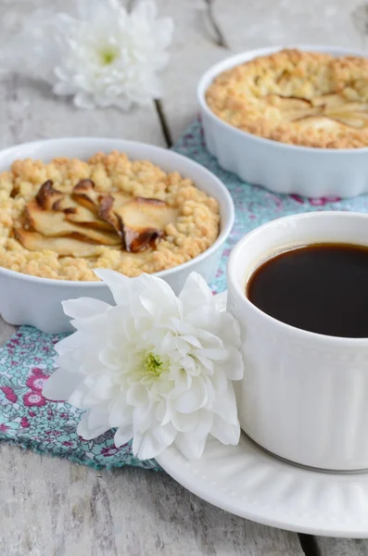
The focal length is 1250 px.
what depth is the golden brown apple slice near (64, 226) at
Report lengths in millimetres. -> About 657 mm.
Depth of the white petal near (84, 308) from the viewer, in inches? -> About 20.1 in.
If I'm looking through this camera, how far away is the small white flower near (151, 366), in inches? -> About 19.5 in.
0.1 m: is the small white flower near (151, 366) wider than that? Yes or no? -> No.
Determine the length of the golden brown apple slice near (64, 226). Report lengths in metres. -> About 0.051 m.
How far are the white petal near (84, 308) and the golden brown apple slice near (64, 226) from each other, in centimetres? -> About 15.2 cm.
